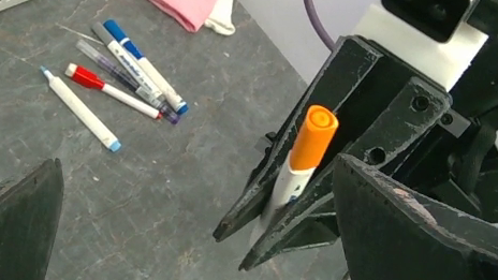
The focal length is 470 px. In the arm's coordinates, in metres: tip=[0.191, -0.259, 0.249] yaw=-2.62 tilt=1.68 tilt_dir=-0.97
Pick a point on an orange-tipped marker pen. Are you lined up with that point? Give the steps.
Orange-tipped marker pen: at (320, 123)
Spot straight below the gripper: below the image
Error right in the image: about 0.042 m
Error up in the image: about 0.027 m
Image right, in the arm's axes = (cos(yaw), sin(yaw)) = (cos(-2.62), sin(-2.62)) = (-0.867, -0.498)
Image up, in the arm's axes = (-sin(yaw), cos(yaw)) = (0.498, -0.867)
Move = error right * image right + error up * image up = 0.042 * (-0.867, -0.498) + 0.027 * (0.498, -0.867) = (-0.023, -0.044) m
Target = tip + move = (0.191, -0.259) + (-0.023, -0.044) = (0.168, -0.303) m
Length of the move = sqrt((-0.023)^2 + (-0.044)^2) = 0.050 m
Lined up (within 0.02 m)? 0.050 >= 0.02, so no
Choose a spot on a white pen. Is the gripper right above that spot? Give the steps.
White pen: at (83, 113)
Spot straight below the gripper: below the image
Error right in the image: about 0.011 m
Error up in the image: about 0.231 m
Image right, in the arm's axes = (cos(yaw), sin(yaw)) = (cos(-2.62), sin(-2.62)) = (-0.867, -0.498)
Image up, in the arm's axes = (-sin(yaw), cos(yaw)) = (0.498, -0.867)
Move = error right * image right + error up * image up = 0.011 * (-0.867, -0.498) + 0.231 * (0.498, -0.867) = (0.106, -0.206) m
Target = tip + move = (0.191, -0.259) + (0.106, -0.206) = (0.297, -0.465) m
Length of the move = sqrt(0.106^2 + (-0.206)^2) = 0.232 m
Lined up (within 0.02 m)? 0.232 >= 0.02, so no
